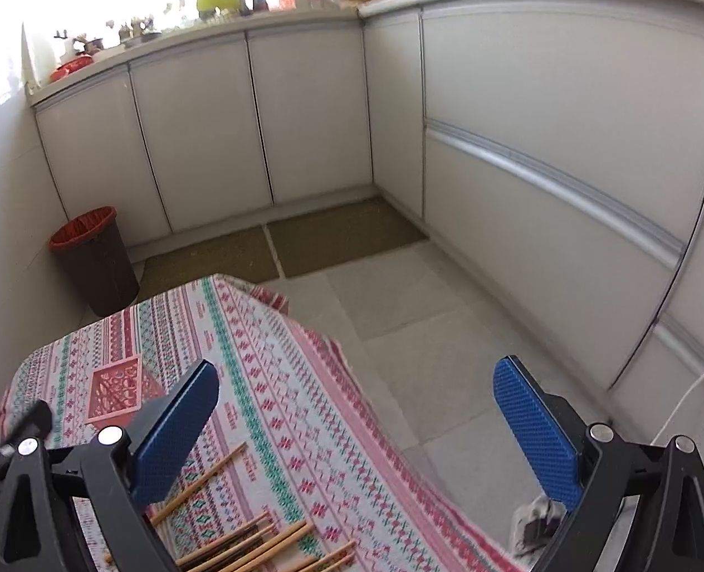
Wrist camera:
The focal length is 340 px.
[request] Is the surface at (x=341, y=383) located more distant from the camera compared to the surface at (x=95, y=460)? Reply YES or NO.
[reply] YES.
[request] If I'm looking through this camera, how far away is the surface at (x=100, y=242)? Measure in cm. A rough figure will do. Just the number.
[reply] 83
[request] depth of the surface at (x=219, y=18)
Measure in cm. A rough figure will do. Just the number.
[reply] 112
